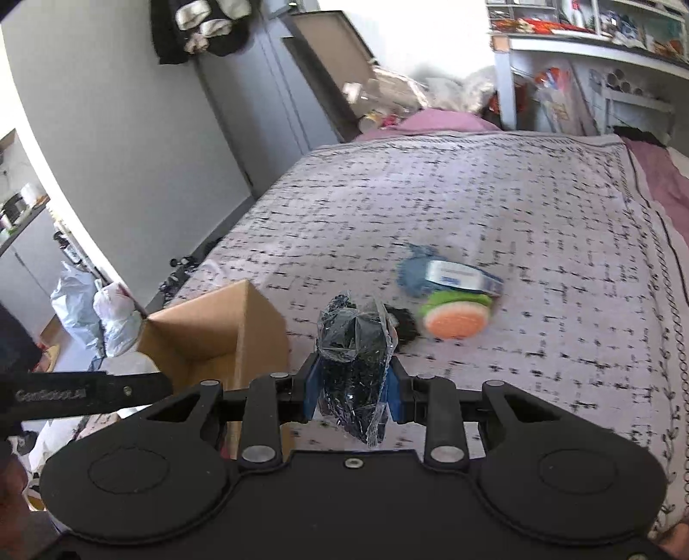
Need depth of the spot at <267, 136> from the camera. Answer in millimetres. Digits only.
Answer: 1475
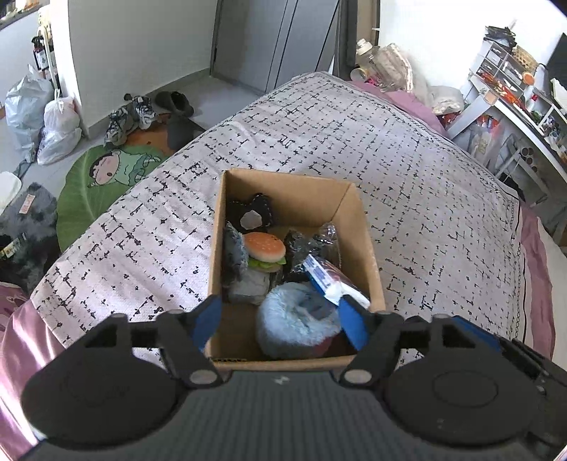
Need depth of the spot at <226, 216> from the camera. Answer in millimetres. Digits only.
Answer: 315
